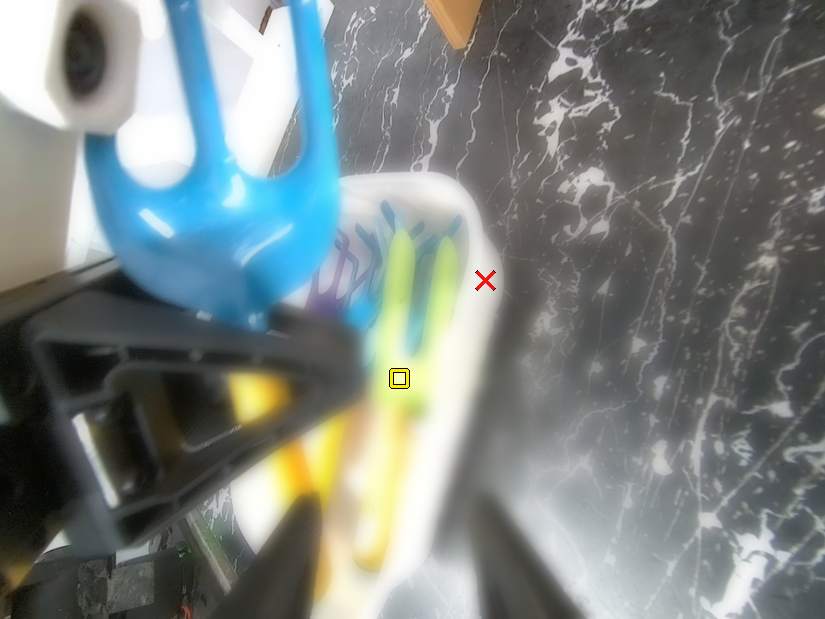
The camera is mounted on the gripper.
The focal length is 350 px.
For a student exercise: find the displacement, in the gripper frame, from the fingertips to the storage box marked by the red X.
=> About 47 mm to the right, 19 mm up and 115 mm forward.
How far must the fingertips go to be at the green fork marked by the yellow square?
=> It's 105 mm.
